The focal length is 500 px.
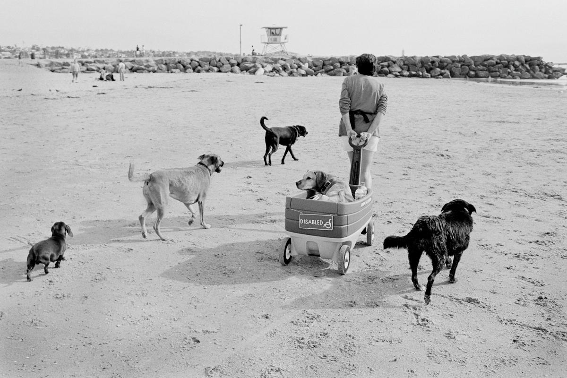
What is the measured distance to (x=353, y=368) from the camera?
11.9ft

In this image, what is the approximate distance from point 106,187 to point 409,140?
291 inches

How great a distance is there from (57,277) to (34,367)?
1.53 m

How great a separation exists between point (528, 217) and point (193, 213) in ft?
15.4

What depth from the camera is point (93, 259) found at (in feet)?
17.8

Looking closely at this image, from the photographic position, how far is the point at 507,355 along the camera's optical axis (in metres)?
3.85

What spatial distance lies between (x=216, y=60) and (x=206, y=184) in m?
38.1

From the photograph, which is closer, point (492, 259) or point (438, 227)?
point (438, 227)

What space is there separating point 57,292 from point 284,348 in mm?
2264

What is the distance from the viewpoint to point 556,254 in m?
5.80

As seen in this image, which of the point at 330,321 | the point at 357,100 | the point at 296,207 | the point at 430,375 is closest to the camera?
the point at 430,375

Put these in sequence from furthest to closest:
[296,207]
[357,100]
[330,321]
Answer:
1. [357,100]
2. [296,207]
3. [330,321]

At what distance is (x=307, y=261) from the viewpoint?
18.3 ft

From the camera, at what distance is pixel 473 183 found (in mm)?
8719

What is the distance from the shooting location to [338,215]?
16.1 feet

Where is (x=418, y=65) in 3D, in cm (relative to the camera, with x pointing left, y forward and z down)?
(-1181, 4331, -1078)

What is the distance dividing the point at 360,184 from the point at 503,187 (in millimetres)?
3730

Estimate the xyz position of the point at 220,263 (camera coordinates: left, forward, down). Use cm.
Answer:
(68, 542, 82)

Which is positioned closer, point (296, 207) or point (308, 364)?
point (308, 364)

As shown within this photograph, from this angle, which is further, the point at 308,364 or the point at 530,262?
the point at 530,262

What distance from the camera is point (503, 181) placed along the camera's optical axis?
880 cm

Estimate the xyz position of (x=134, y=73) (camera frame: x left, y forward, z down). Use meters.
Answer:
(11.41, 37.97, -8.87)

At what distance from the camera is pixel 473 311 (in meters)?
4.52
